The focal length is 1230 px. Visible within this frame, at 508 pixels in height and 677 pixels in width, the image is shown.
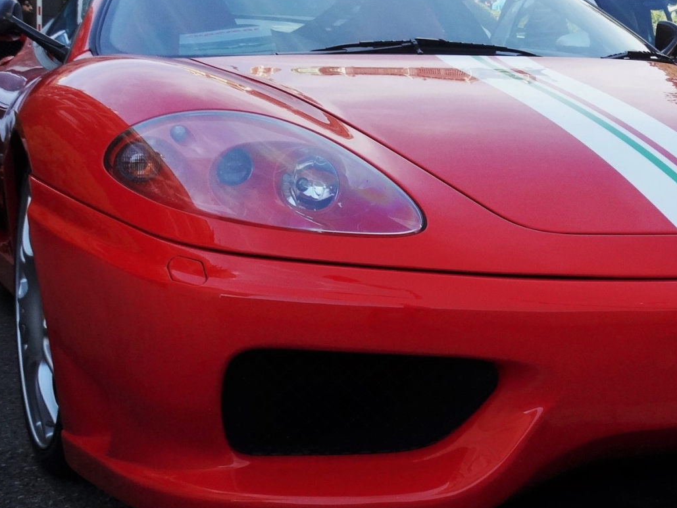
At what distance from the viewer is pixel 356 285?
1.89 metres

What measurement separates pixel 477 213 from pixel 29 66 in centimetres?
222

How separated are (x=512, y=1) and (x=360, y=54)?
0.65 meters

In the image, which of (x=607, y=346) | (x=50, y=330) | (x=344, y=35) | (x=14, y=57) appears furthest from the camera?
(x=14, y=57)

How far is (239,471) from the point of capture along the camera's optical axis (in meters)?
1.98

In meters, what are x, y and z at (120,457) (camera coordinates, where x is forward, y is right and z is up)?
(2.12, -0.35, -0.33)

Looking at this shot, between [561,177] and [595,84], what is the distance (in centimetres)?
60

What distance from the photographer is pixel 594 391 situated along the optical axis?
6.17 ft

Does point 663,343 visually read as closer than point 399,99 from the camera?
Yes

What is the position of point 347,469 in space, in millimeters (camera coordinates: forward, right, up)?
(1971, 17, -339)

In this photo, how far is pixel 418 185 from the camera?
2.06 m

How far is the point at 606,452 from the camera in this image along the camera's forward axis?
196 centimetres

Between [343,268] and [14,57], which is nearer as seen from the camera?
[343,268]

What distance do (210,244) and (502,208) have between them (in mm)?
475

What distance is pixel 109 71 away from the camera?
254 centimetres

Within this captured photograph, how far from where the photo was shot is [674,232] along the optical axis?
202 centimetres

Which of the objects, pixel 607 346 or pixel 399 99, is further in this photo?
pixel 399 99

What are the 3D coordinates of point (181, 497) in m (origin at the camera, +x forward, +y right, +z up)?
(1.99, -0.24, -0.38)

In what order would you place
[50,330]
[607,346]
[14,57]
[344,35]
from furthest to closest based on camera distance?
1. [14,57]
2. [344,35]
3. [50,330]
4. [607,346]

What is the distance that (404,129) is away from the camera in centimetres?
223

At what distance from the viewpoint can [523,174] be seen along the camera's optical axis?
83.5 inches

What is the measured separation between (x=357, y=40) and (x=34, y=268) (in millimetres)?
905

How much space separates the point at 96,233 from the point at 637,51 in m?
1.61
